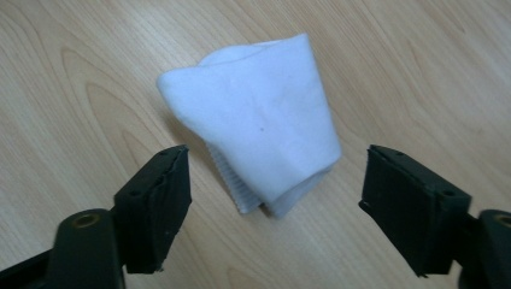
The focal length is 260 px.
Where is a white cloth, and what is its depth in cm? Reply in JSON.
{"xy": [245, 99], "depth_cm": 15.0}
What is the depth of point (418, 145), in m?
0.207
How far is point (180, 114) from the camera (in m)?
0.141
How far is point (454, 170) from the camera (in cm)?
20.9
